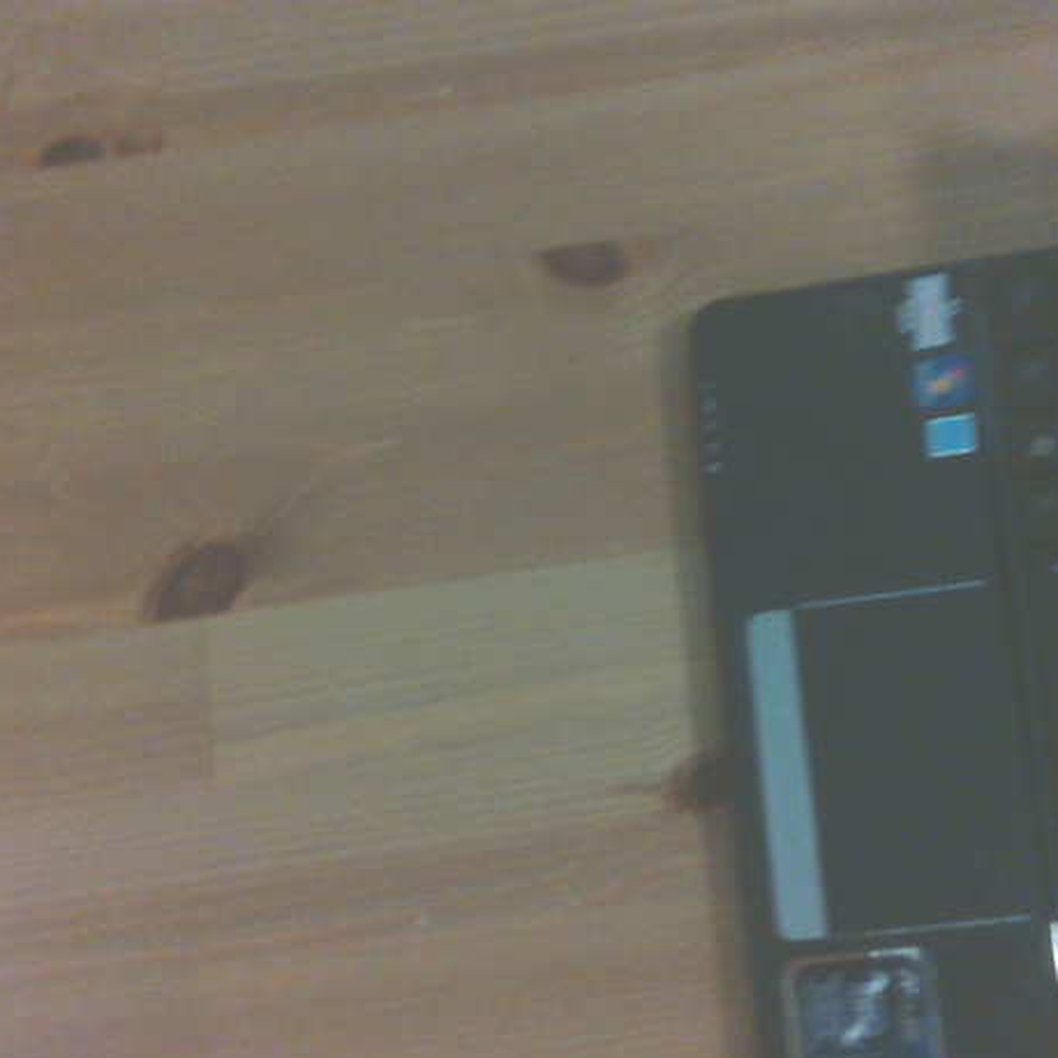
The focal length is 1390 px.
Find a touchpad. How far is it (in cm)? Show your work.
Location: (892, 761)
Edges: (876, 595), (911, 928)
Size in the image = sqrt((911 - 876)^2 + (928 - 595)^2) = 335 px
Real size ≈ 8.5 cm
Depth = focal length * real size / size in the image = 1390 * 8.5 / 335 = 35.3 cm
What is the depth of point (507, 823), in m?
0.38
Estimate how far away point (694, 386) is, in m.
0.39
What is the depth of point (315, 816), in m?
0.38
